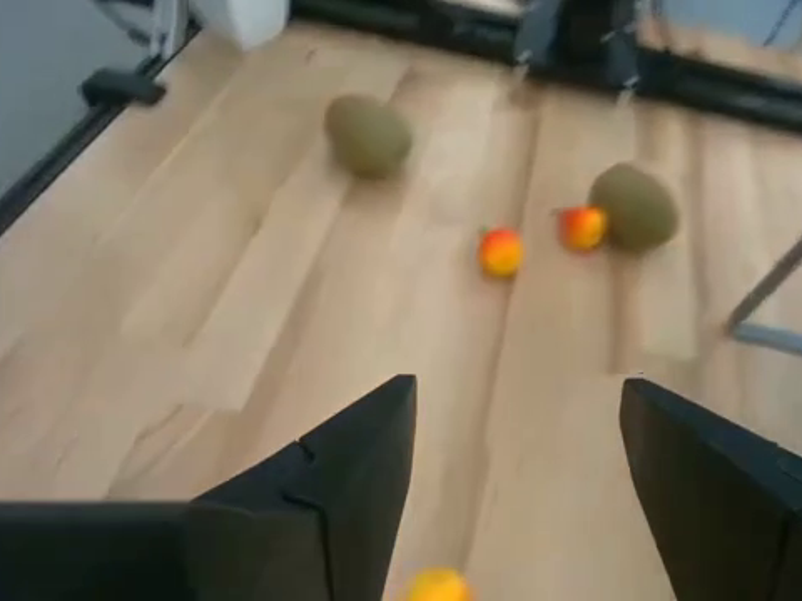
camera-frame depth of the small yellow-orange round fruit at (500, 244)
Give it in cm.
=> Roughly 38 cm.
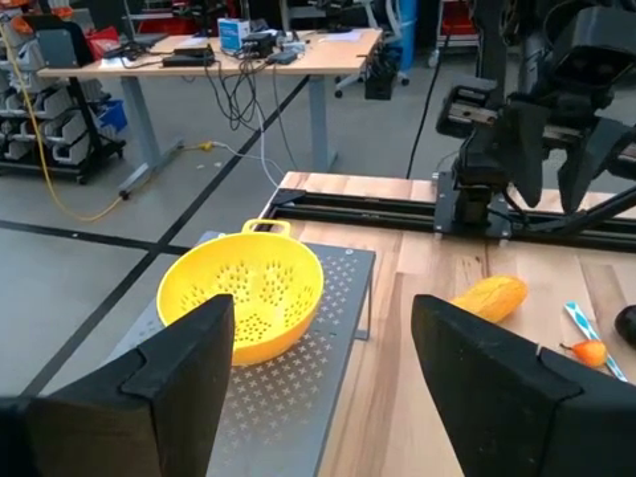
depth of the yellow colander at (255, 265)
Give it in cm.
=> Roughly 46 cm.
